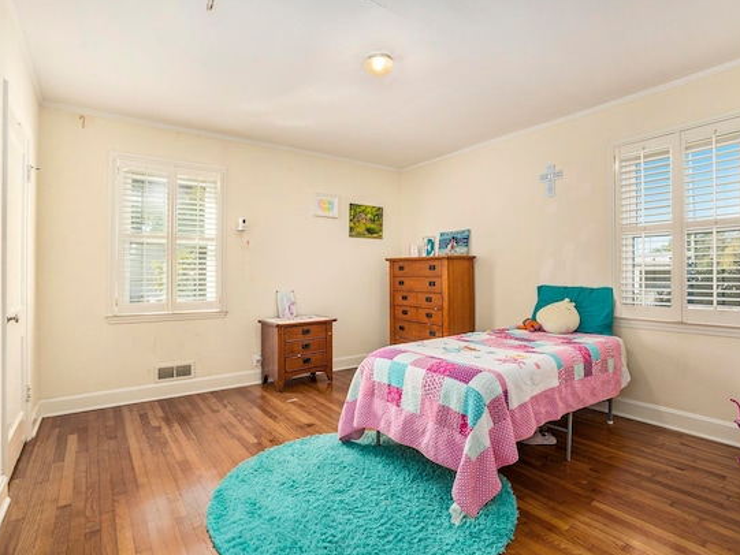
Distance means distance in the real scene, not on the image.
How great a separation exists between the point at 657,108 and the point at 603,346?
79.2 inches

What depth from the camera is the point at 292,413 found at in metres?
3.60

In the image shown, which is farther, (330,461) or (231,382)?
(231,382)

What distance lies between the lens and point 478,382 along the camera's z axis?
2118 mm

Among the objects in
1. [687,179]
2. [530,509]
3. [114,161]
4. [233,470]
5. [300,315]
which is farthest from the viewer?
[300,315]

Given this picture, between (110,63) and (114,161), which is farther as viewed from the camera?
(114,161)

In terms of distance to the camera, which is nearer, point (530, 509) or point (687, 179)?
point (530, 509)

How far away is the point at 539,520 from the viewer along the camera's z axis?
1993mm

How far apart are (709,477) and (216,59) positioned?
4.20 m

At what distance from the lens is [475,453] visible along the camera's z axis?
1.97 metres

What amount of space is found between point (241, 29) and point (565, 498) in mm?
3348

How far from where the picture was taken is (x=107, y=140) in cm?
385

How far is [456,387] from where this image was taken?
216 centimetres

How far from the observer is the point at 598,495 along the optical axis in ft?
7.23

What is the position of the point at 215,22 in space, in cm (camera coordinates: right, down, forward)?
(-93, -154, 245)

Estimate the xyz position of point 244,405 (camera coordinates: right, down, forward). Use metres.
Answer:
(-1.19, 1.21, 3.83)

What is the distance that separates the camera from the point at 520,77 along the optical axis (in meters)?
3.05

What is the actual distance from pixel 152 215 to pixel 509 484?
389 centimetres

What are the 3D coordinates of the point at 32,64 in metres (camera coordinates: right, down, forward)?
(-2.44, -1.54, 2.97)

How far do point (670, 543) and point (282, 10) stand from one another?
11.1ft

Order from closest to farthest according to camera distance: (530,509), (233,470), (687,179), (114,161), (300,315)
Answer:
1. (530,509)
2. (233,470)
3. (687,179)
4. (114,161)
5. (300,315)

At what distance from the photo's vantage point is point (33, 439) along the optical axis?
10.1 feet

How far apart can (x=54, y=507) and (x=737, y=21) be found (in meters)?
4.79
